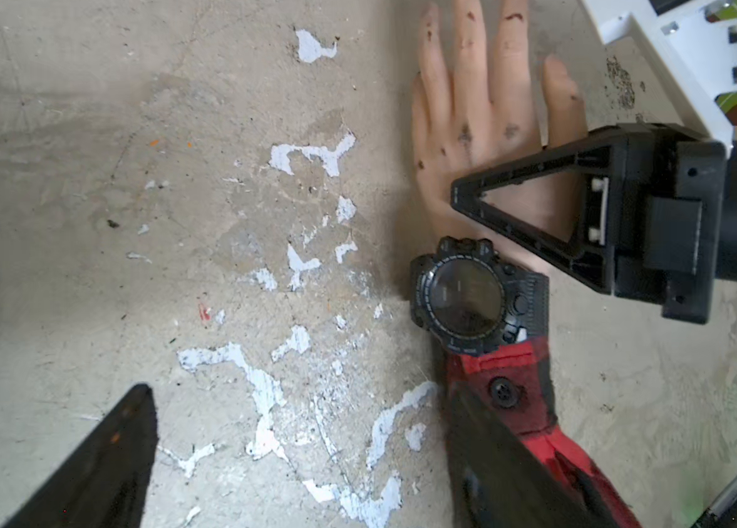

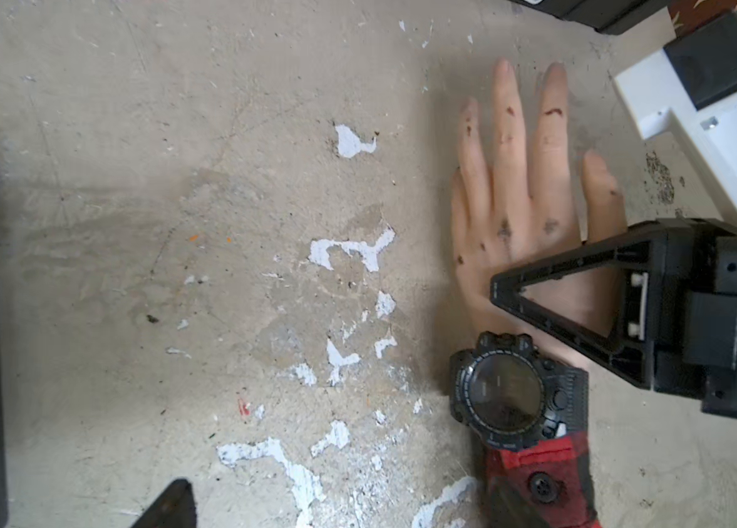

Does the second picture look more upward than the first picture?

Yes

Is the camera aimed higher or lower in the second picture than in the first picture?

Higher

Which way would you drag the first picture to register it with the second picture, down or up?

Down

